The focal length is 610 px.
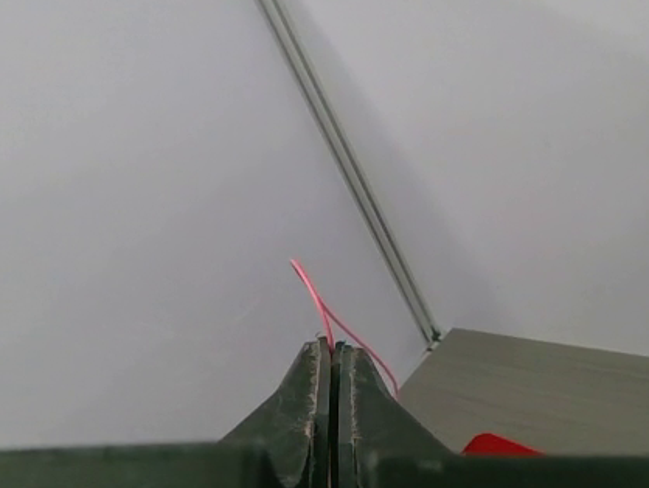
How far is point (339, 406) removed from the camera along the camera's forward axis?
0.327ft

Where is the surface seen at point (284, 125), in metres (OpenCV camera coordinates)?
(-0.066, -0.197, 1.037)

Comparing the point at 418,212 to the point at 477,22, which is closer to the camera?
the point at 477,22

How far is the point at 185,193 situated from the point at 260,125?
174 mm

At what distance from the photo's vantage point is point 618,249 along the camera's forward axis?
32.73 inches

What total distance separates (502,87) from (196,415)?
0.661 metres

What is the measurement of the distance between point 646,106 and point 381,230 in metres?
0.547

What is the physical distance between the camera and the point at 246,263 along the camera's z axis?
99.7 centimetres

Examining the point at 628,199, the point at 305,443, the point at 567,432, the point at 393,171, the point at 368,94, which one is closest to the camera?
the point at 305,443

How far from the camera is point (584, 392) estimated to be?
2.959ft

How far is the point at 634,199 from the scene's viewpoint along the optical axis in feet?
2.533

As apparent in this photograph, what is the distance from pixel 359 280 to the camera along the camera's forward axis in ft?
3.755

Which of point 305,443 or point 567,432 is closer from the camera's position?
point 305,443

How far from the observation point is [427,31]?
2.765 ft

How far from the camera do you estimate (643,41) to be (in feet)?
2.153

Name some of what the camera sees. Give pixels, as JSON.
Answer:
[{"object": "pink cable", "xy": [317, 300]}]

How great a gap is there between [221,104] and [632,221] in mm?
623

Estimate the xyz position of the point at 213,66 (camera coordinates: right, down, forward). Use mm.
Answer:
(-169, -271, 957)
